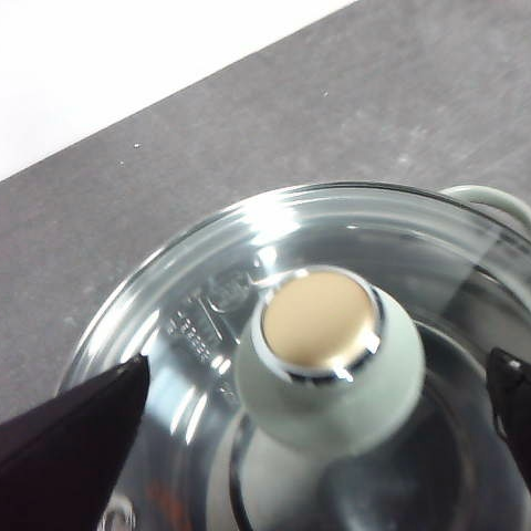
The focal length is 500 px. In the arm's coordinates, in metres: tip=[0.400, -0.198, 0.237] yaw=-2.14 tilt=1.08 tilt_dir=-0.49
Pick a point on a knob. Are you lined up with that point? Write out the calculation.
Knob: pixel (326, 361)
Spot straight below the gripper: (340, 443)
Gap right in the image ~ -0.001 m
Gap up in the image ~ 0.017 m
Image right, in the arm's axes = (cos(yaw), sin(yaw)) = (cos(-2.14), sin(-2.14)) = (-0.539, -0.842)
Image up, in the arm's axes = (-sin(yaw), cos(yaw)) = (0.842, -0.539)
Move = gap right * image right + gap up * image up = -0.001 * (-0.539, -0.842) + 0.017 * (0.842, -0.539) = (0.015, -0.008) m
Goal = tip + move = (0.400, -0.198) + (0.015, -0.008) = (0.415, -0.206) m
Length of the move = sqrt(0.015**2 + (-0.008)**2) = 0.017 m
Lined up (within 0.02 m)? 0.017 < 0.02, so yes
